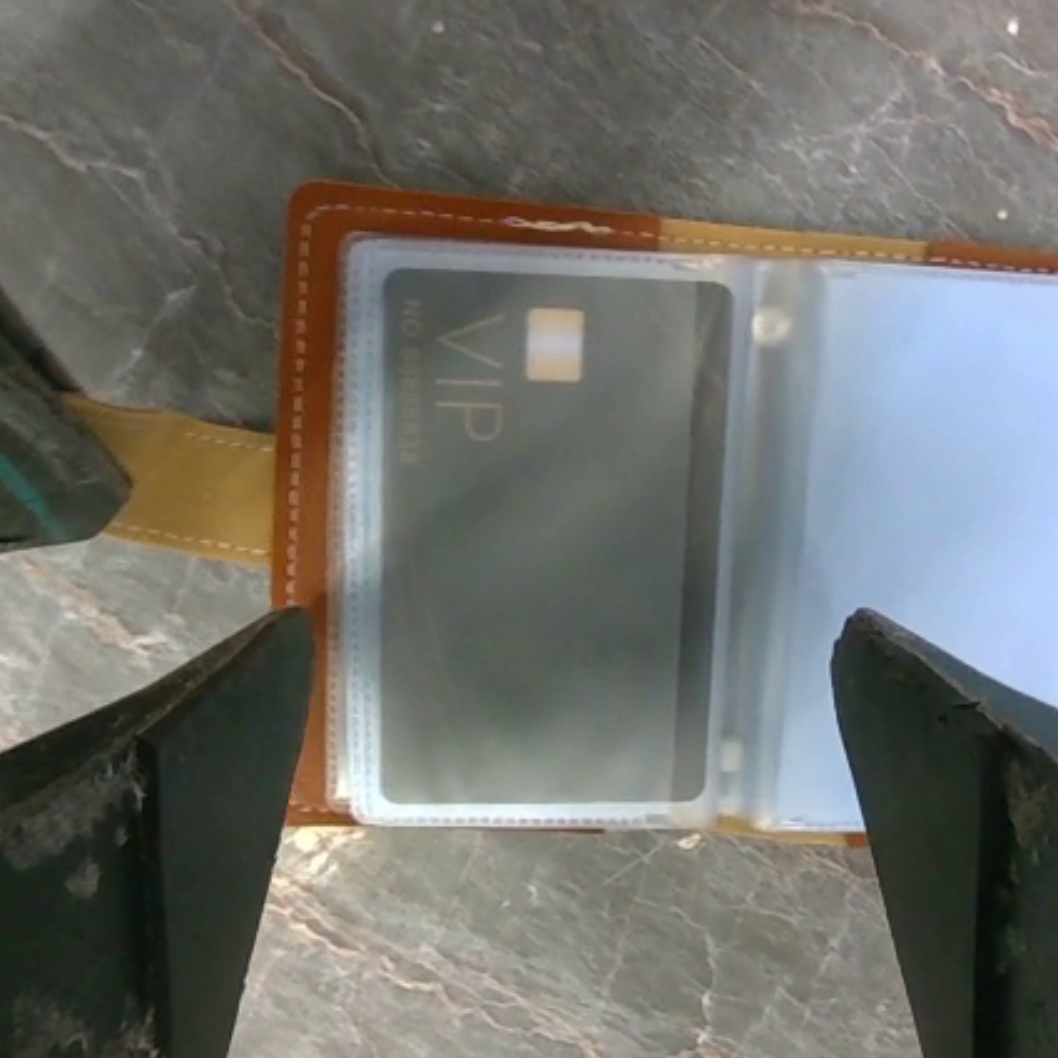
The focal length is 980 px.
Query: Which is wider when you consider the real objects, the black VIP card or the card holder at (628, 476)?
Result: The card holder.
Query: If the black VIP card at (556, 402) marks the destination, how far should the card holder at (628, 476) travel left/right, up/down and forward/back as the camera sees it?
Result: 1.1 cm left, then 1.2 cm up, then 0.3 cm back.
